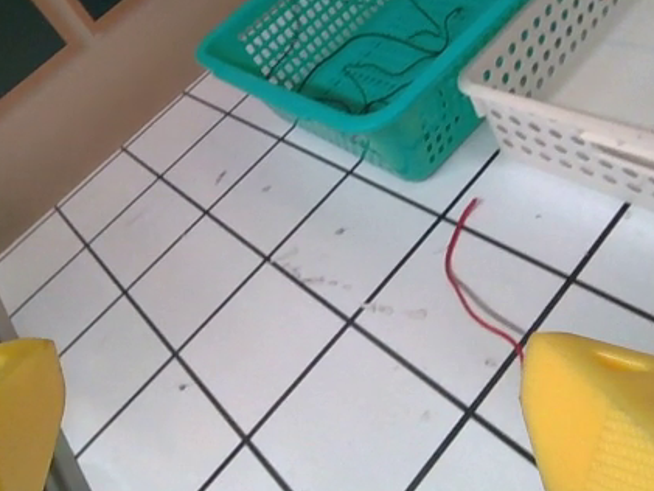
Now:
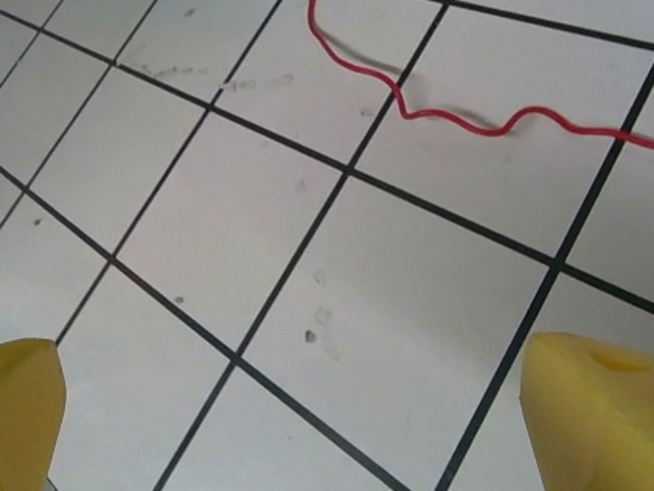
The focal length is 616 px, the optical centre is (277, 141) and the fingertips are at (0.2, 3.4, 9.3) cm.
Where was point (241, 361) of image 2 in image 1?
out of view
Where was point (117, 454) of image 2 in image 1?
out of view
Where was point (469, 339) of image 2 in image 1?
out of view
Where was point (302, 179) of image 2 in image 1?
[427, 409]
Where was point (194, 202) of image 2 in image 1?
[327, 406]
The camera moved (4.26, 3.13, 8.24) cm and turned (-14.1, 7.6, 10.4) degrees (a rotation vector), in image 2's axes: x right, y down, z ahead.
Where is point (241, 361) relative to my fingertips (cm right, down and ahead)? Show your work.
Match in image 1: out of view, so can't triangulate
Estimated depth ≈ 27.3 cm
Right of the camera = (x − centre x) × depth / focal length = (241 − 277) × 27.3 / 616 = -1.6 cm
Down from the camera = (y − centre y) × depth / focal length = (361 − 141) × 27.3 / 616 = 9.8 cm
From the fingertips = (right, down, depth) − fingertips = (-1.6, 9.8, 27.3) − (0.2, 3.4, 9.3) = (-1.8, 6.4, 18.0) cm
Would the fingertips close on that exact spot? no
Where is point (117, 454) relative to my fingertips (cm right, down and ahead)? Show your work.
Match in image 1: out of view, so can't triangulate
Estimated depth ≈ 28.1 cm
Right of the camera ≈ -7.4 cm
Down from the camera ≈ 14.4 cm
From the fingertips = (right, down, depth) − fingertips = (-7.4, 14.4, 28.1) − (0.2, 3.4, 9.3) = (-7.6, 11.0, 18.8) cm
Would the fingertips close on that exact spot? no
